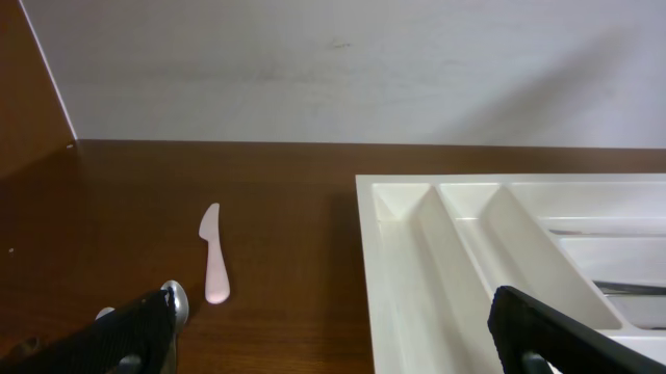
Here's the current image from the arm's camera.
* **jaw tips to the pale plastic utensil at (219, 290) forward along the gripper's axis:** 16 cm
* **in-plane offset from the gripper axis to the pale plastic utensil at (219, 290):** left: 10 cm, down: 15 cm
